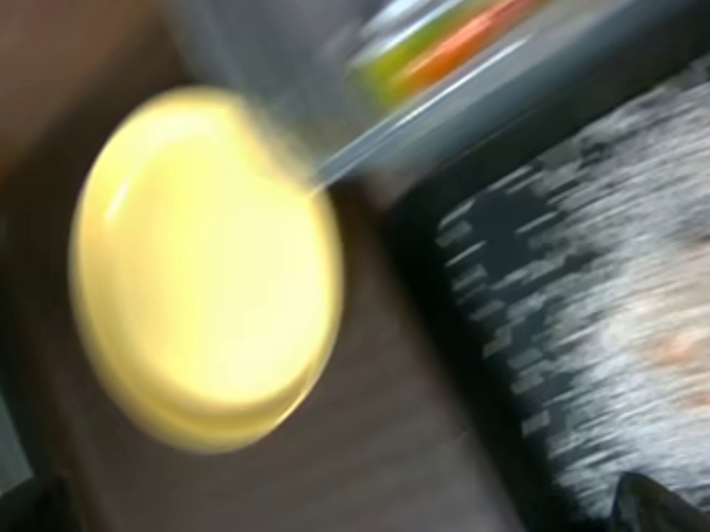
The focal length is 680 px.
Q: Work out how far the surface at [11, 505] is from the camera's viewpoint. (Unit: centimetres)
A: about 8.1 centimetres
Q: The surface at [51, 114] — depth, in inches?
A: about 17.3 inches
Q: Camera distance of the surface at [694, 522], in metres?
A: about 0.078 metres
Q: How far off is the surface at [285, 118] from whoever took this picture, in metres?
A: about 0.236 metres
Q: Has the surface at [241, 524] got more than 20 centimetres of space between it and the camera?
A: yes
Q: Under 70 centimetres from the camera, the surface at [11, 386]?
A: yes
